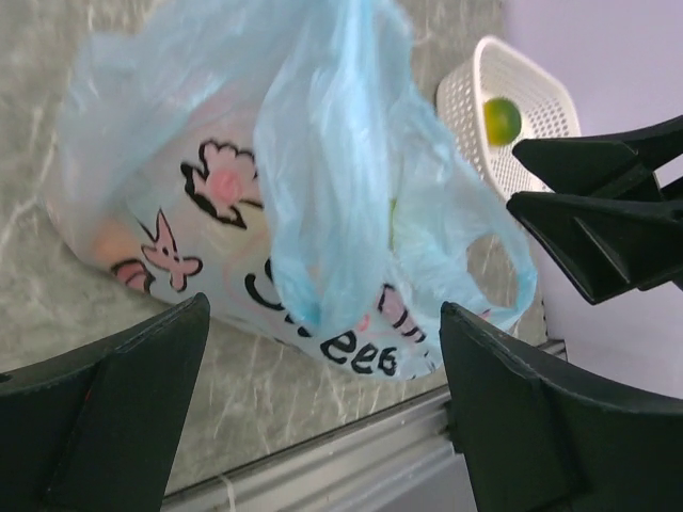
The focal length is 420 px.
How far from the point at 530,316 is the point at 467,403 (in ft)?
2.283

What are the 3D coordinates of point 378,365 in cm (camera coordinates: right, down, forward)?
(2.5, 6.8, 26.8)

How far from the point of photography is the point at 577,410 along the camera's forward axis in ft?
0.207

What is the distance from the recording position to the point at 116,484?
90mm

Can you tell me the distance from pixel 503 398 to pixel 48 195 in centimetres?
31.3

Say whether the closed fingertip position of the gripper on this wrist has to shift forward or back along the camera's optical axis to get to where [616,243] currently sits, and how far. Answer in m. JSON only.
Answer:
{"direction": "forward", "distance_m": 0.079}

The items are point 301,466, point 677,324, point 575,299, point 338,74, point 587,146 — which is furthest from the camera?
point 575,299

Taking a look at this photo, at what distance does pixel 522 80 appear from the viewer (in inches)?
26.71

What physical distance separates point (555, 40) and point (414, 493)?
2.698 feet

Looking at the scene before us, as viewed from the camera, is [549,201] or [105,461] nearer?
[105,461]

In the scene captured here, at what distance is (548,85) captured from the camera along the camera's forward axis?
70.4 centimetres

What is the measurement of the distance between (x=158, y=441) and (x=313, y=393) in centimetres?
31.8

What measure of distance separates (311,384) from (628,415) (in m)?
0.383

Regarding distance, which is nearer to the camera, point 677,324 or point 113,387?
point 113,387

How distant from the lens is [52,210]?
0.279 m

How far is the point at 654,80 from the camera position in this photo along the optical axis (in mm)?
677

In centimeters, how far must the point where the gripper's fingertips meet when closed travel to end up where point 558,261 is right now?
16.8

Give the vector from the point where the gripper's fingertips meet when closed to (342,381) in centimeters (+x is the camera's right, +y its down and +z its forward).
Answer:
(0.8, 11.2, 29.1)

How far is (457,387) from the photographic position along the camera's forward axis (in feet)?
0.420

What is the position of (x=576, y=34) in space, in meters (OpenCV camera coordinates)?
(0.436, -0.413, 0.761)

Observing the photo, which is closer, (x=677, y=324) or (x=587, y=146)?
(x=587, y=146)

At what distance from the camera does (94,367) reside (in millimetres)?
84

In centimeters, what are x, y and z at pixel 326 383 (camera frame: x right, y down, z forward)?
(-1.4, 12.8, 42.7)

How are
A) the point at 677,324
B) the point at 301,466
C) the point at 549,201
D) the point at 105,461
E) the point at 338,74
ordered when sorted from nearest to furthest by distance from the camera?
the point at 105,461 < the point at 338,74 < the point at 549,201 < the point at 301,466 < the point at 677,324

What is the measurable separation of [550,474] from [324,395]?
14.60 inches

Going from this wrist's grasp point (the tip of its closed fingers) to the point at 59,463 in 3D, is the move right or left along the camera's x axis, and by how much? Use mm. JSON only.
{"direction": "left", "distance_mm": 43}

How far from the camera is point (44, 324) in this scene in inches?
11.05
